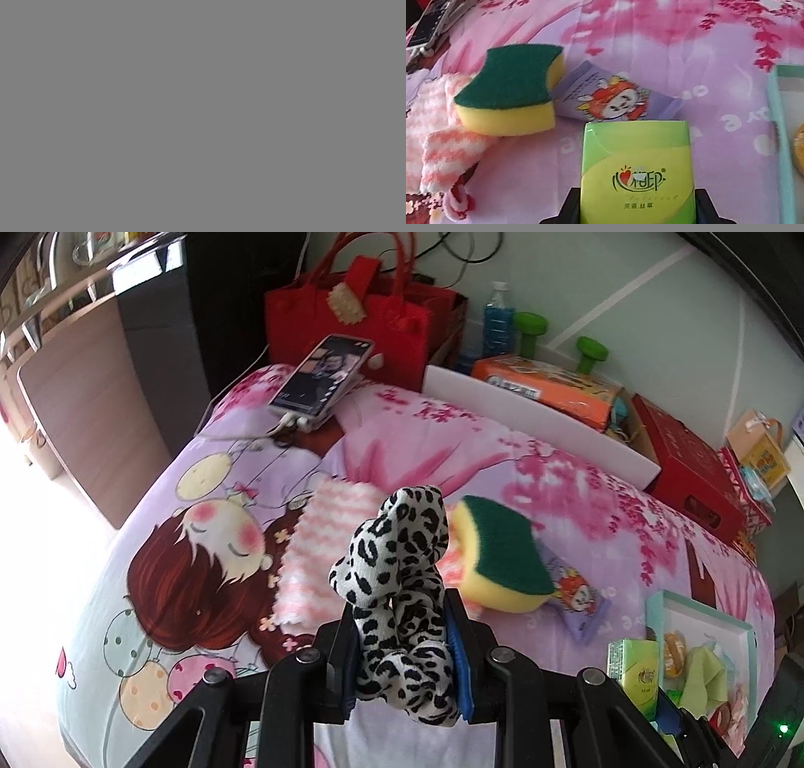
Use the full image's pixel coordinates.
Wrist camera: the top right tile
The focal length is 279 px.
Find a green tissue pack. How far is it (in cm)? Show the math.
Position in the image: (637, 192)
Endpoints: (581, 195), (694, 195)
Apparent size = 694 − 581 = 113 px
Physical size ≈ 4.4 cm
Distance from the camera = focal length × physical size / apparent size = 279 × 4.4 / 113 = 10.9 cm
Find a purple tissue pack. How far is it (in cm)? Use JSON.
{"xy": [616, 99], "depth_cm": 20.4}
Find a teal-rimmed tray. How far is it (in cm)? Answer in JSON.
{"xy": [782, 165], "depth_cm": 16.7}
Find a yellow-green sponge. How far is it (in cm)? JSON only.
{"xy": [510, 95], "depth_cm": 17.5}
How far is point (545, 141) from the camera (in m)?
0.214
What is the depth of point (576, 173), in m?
0.196
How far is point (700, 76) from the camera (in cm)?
23.6
